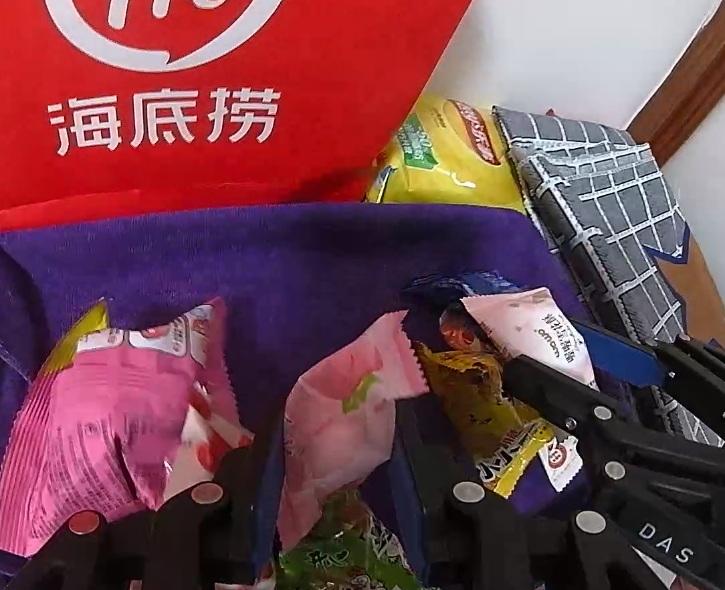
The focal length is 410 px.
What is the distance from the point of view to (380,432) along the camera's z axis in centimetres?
10.8

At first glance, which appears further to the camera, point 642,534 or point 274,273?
point 274,273

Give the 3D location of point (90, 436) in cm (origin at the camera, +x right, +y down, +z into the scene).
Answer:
(-7.6, 4.0, 9.2)

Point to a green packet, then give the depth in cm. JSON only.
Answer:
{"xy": [350, 582], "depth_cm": 11.2}

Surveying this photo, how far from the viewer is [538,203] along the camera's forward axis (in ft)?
0.907

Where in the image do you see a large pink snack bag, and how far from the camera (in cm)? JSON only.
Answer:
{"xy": [102, 428], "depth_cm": 9.4}

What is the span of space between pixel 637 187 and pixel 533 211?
0.534 ft

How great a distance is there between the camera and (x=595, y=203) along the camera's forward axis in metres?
0.324

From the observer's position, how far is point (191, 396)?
11.2 cm

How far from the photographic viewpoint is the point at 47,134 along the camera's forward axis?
11.8 cm

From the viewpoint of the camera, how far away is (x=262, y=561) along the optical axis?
6.5 cm

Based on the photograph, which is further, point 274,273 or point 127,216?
point 274,273

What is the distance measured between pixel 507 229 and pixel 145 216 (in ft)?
0.717

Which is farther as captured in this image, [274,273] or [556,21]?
[556,21]

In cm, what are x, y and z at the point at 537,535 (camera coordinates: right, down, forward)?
(3.5, 4.6, 6.6)

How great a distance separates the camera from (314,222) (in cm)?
21.0

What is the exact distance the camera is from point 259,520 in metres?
0.070

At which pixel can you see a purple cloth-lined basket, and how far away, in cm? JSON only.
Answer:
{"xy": [276, 261], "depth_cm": 21.3}

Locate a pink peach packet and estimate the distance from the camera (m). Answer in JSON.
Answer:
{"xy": [336, 422], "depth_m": 0.111}

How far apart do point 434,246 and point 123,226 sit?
0.577 ft

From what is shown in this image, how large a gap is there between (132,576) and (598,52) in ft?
1.648

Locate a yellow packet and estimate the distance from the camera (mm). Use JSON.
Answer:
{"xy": [490, 415], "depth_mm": 161}
